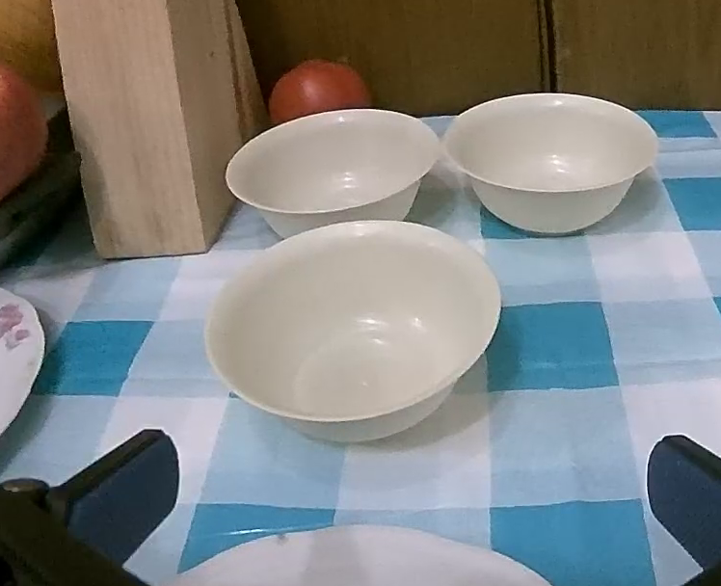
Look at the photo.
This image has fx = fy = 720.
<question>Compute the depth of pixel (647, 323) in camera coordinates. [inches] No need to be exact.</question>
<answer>12</answer>
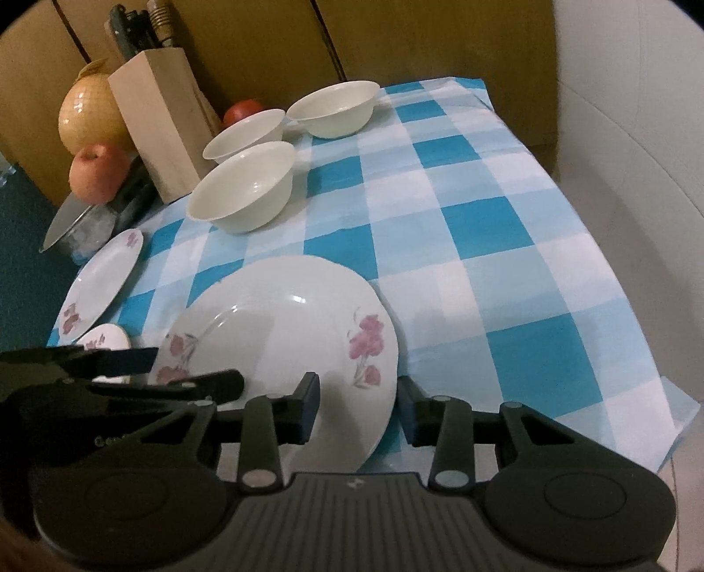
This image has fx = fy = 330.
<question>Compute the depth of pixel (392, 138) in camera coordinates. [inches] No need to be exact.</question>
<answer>13</answer>
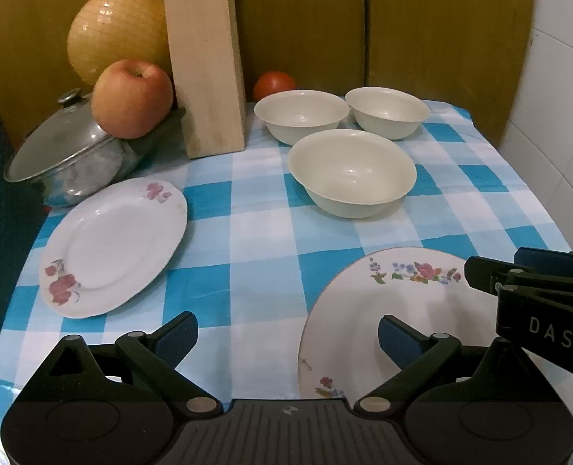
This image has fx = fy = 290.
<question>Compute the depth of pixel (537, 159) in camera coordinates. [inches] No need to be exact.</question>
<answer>17</answer>
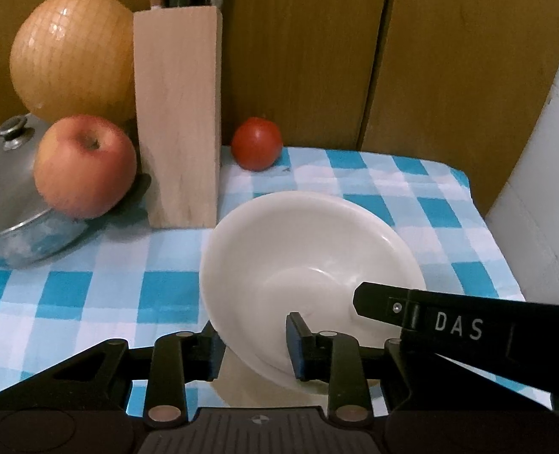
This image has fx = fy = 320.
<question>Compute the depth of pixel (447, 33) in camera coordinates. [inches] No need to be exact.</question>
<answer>13</answer>
